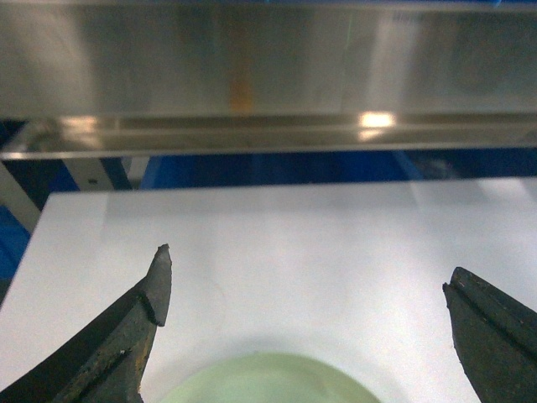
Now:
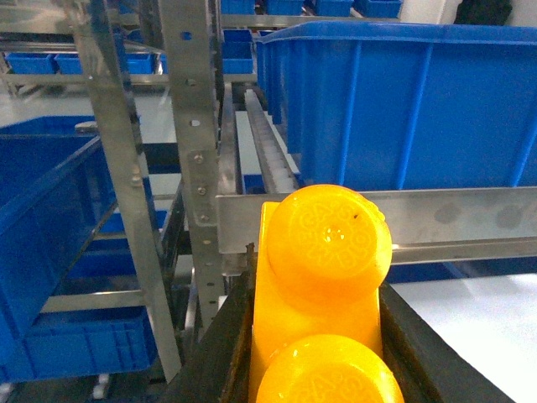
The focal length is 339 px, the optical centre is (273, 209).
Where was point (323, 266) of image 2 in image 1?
out of view
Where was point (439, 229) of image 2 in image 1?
[352, 88]
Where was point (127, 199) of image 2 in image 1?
out of view
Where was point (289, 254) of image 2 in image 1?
out of view
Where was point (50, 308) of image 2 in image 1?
out of view
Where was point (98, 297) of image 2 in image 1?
out of view
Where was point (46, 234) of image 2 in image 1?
out of view
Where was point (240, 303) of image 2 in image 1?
on the gripper
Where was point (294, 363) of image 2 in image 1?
out of view
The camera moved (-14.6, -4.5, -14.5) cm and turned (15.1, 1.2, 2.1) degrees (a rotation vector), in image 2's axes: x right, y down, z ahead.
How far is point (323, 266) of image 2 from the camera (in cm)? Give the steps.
Match in image 1: out of view, so can't triangulate
Depth by eye: about 6.8 cm
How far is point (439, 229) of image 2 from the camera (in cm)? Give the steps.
Match in image 1: (352, 88)
Lens distortion: small
Corrected for the turn = (352, 88) rotated by (-15.1, -1.2, -2.1) degrees = (338, 180)
Parallax in x = 338 - 439 = -101 px
Pixels from centre = 338 - 273 = 65 px
Depth = (focal length * move right - pixels from centre * move ahead) / parallax = (339 * (-14.6) - 65 * (-14.5)) / (-101) = (-4949.4 - (-942.5)) / (-101) = -4006.9 / (-101) = 39.7 cm
